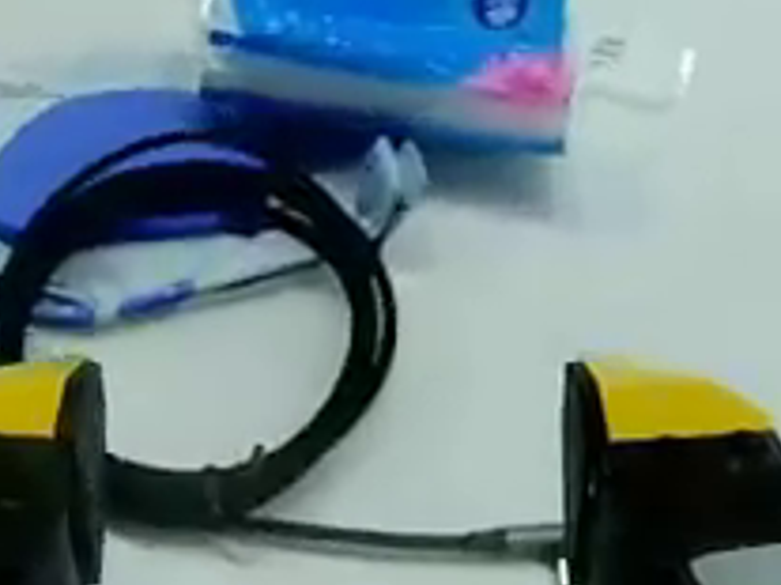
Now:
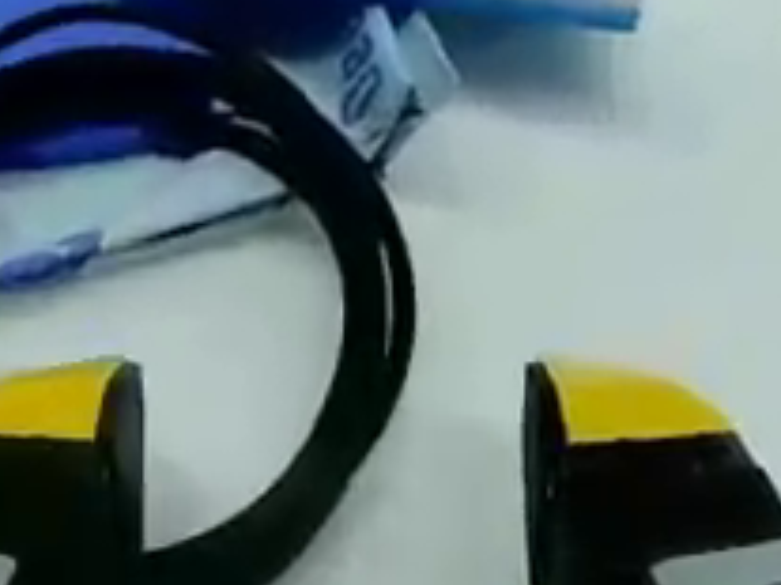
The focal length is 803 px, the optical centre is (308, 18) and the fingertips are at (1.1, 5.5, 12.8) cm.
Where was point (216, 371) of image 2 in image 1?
[264, 371]
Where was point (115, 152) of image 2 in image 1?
[201, 231]
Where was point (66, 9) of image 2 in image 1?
[167, 134]
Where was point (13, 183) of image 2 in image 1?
[126, 249]
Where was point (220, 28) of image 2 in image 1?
[274, 149]
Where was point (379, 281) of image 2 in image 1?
[374, 316]
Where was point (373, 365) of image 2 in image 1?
[364, 365]
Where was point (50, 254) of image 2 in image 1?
[159, 294]
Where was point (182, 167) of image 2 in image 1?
[248, 241]
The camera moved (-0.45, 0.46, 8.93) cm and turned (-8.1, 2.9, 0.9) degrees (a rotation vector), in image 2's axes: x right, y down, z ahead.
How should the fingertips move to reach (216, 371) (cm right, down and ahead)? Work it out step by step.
Match in image 1: (264, 371)
Lens distortion: too large to triangulate
Estimated depth ≈ 14.5 cm
Right of the camera ≈ -1.8 cm
Down from the camera ≈ 6.9 cm
Offset = (right, down, depth) - fingertips = (-1.8, 6.9, 14.5) - (1.1, 5.5, 12.8) = (-2.9, 1.4, 1.7) cm
If I closed now, would that point be between the fingertips? no
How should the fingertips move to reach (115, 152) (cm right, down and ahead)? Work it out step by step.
Match in image 1: (201, 231)
Lens distortion: small
Without the rotation = (201, 231) rotated by (8.1, -2.9, -0.9) degrees = (165, 116)
Shift in x = 165 - 115 = 50 px
Pixels from centre = 165 - 308 = -143 px
Depth = (focal length * move right - pixels from centre * move ahead) / shift = (803 * (-0.45) - (-143) * 8.93) / 50 = (-361.35 - (-1276.99)) / 50 = 915.64 / 50 = 18.3 cm
Right of the camera ≈ -4.6 cm
Down from the camera ≈ 3.2 cm
Offset = (right, down, depth) - fingertips = (-4.6, 3.2, 18.3) - (1.1, 5.5, 12.8) = (-5.7, -2.3, 5.5) cm
If I closed now, would that point be between the fingertips? no
